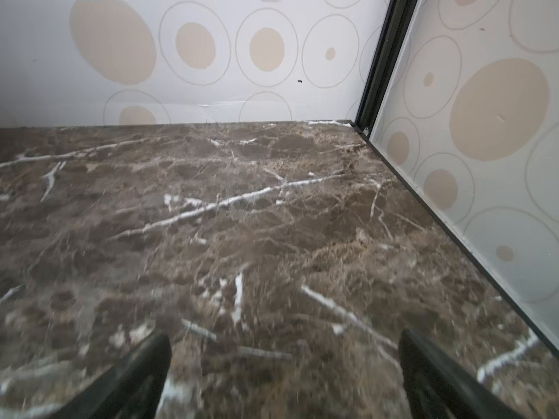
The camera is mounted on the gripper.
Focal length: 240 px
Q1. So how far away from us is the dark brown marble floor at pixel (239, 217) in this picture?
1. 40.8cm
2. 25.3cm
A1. 2

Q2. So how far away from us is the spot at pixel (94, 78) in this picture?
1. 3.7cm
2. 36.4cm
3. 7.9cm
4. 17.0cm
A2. 2

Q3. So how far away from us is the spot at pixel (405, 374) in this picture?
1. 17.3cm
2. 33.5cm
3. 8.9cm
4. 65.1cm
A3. 3

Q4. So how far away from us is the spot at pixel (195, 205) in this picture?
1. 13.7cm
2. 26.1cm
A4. 2

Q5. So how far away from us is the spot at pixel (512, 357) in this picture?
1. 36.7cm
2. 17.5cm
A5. 2

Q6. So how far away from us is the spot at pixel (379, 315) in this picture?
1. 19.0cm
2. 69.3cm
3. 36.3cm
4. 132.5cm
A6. 1

